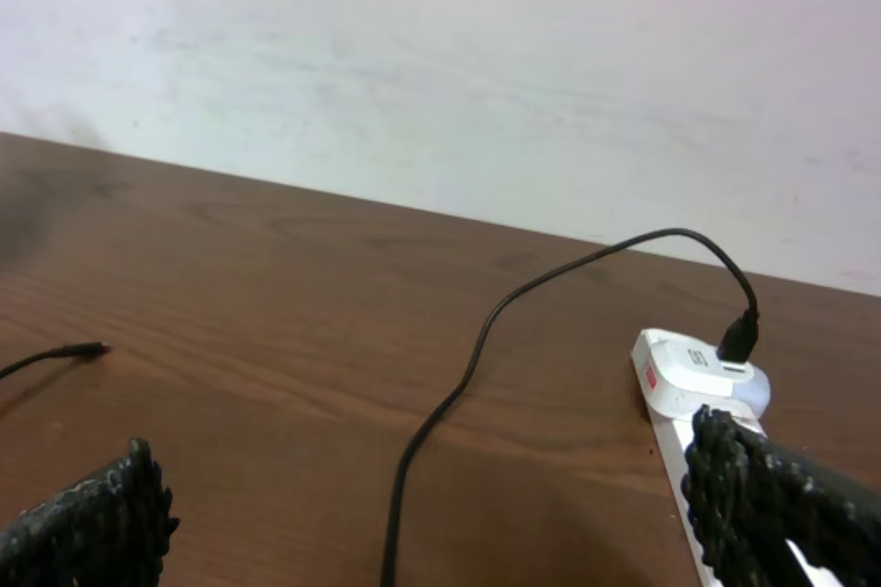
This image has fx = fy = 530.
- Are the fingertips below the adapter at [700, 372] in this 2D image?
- Yes
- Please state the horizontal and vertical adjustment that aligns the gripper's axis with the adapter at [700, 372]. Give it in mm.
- 173 millimetres right and 104 millimetres down
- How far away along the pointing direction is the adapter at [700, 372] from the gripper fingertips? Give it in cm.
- About 19.6 centimetres
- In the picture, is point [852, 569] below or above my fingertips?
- Below
